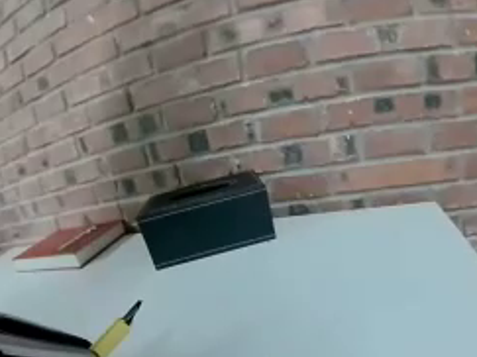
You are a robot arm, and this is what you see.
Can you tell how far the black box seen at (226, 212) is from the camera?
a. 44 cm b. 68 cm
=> a
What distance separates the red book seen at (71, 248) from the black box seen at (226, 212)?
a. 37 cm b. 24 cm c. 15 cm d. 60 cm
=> a
